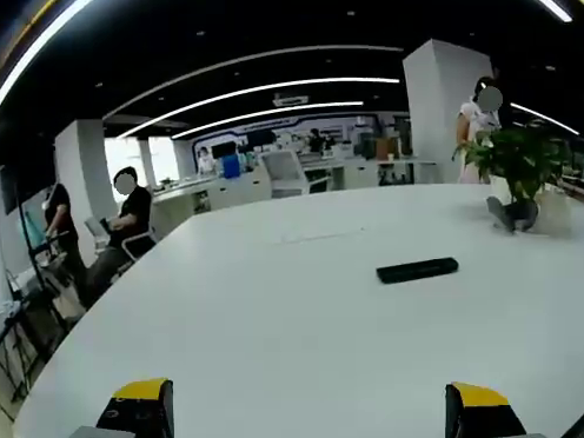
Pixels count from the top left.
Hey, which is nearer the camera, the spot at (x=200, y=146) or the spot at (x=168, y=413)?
spot at (x=168, y=413)
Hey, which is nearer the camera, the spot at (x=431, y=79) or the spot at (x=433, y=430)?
spot at (x=433, y=430)
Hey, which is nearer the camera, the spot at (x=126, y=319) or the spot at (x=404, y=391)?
spot at (x=404, y=391)
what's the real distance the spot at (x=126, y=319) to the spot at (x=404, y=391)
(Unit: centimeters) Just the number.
47.7
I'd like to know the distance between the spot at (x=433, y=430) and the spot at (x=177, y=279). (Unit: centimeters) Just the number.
54.3
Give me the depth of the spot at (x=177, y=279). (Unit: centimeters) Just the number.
51.0
